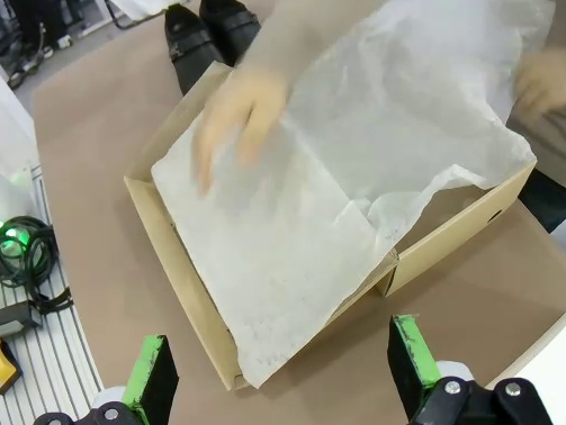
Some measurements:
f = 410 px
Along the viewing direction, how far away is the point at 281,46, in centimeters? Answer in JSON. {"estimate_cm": 37}
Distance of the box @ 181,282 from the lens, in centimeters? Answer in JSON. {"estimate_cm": 47}
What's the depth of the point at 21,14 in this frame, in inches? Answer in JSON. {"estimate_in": 89}
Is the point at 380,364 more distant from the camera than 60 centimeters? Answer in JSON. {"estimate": false}
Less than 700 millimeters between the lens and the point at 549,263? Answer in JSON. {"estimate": true}
